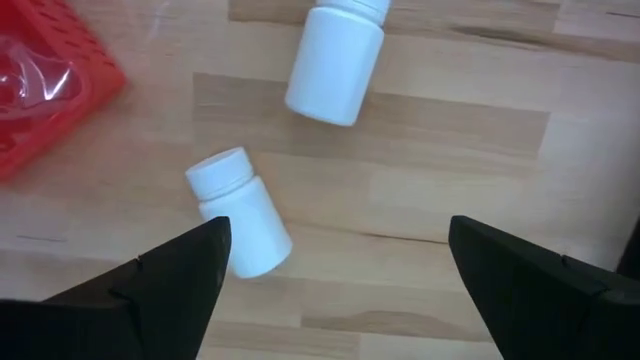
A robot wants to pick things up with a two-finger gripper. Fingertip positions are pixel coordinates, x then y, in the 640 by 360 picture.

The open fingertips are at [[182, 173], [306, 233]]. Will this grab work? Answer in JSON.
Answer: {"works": true}

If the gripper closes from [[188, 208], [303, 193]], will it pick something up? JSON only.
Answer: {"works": true}

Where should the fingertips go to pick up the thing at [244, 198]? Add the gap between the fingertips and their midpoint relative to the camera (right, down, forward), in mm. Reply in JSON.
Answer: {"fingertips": [[205, 219], [289, 186]], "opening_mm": 60, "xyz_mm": [-45, 16, 206]}

